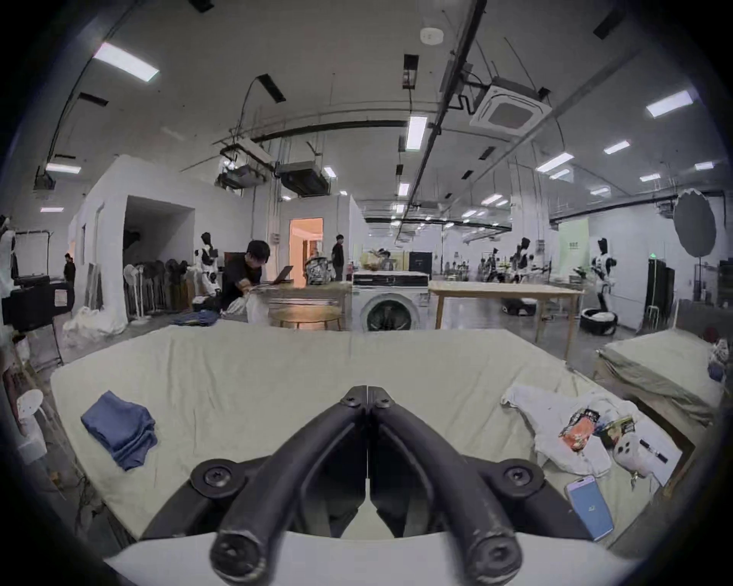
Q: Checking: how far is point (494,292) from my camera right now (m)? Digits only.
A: 1.54
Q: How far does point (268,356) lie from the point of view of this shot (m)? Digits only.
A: 0.77
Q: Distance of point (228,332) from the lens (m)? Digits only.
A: 1.00
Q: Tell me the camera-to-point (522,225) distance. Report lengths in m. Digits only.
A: 5.24
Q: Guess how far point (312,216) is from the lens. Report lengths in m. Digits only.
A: 6.50
